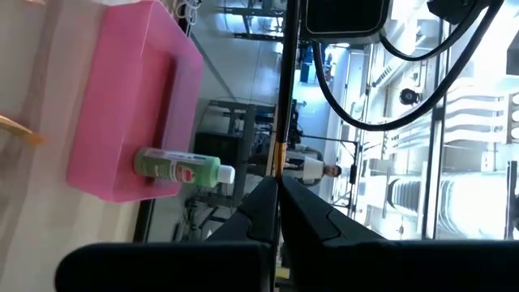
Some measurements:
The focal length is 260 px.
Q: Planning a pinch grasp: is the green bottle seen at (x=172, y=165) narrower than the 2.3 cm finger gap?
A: No.
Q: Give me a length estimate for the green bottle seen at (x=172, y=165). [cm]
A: 16.6 cm.
